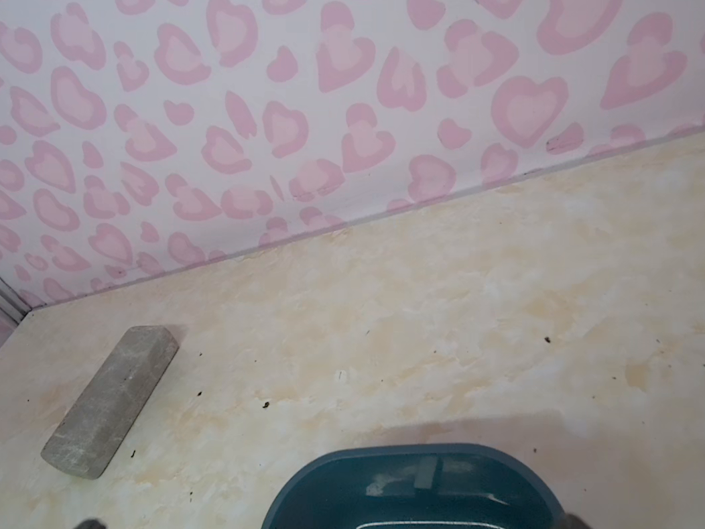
sensor-to-spot at (x=72, y=197) distance:
25.4 in
sensor-to-spot at (x=270, y=401) distance:
16.2 in
sensor-to-spot at (x=176, y=66) distance:
20.0 in
sensor-to-spot at (x=694, y=399) distance:
11.2 in
sensor-to-spot at (x=400, y=131) distance:
20.7 in
sensor-to-spot at (x=358, y=241) distance:
21.1 in
